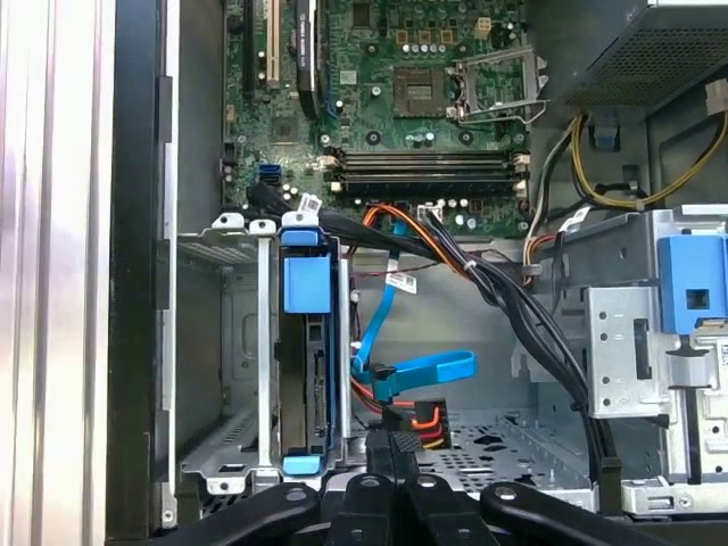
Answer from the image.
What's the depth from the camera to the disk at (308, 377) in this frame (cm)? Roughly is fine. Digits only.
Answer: 22
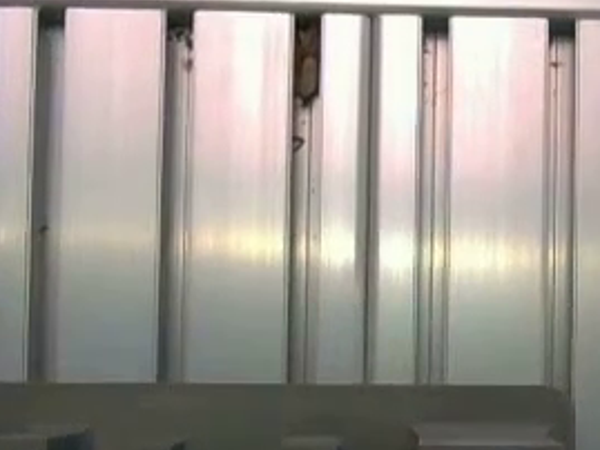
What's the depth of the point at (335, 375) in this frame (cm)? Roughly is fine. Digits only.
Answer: 27
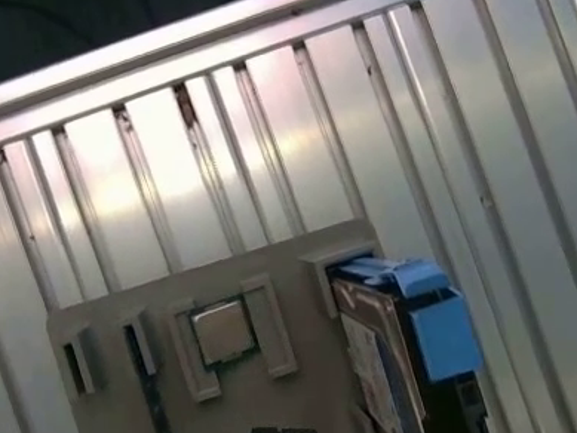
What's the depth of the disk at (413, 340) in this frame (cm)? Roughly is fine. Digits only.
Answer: 21
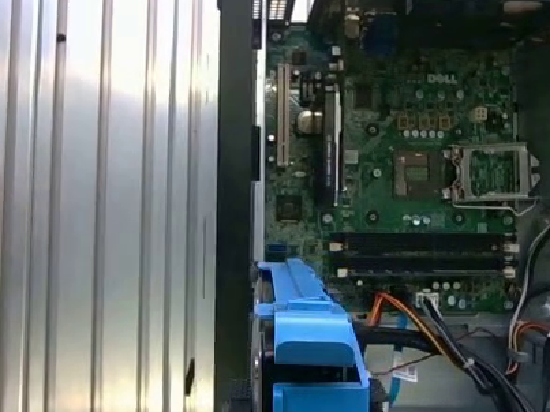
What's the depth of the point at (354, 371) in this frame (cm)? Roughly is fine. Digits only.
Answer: 12
